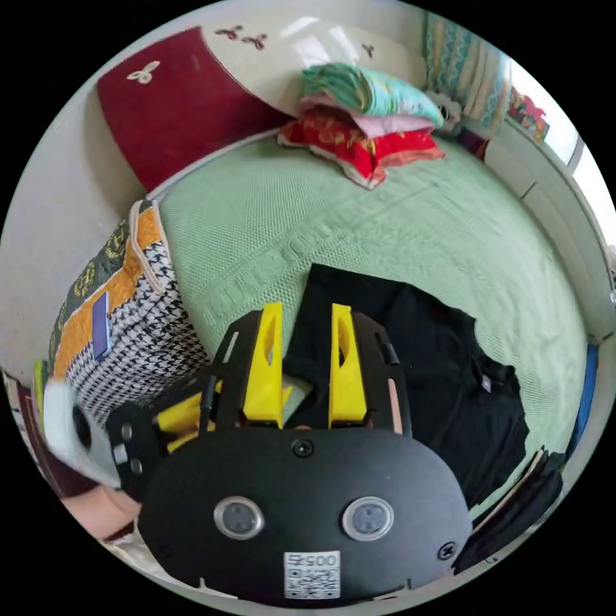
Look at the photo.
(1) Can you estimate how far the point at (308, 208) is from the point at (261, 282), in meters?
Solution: Approximately 0.186m
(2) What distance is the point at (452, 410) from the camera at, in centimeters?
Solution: Approximately 20.3cm
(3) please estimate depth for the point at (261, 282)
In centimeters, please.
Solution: Approximately 28.6cm
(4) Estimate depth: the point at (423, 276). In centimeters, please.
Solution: Approximately 27.9cm
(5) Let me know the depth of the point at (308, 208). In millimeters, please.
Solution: Approximately 333mm
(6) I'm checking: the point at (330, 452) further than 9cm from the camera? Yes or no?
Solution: No
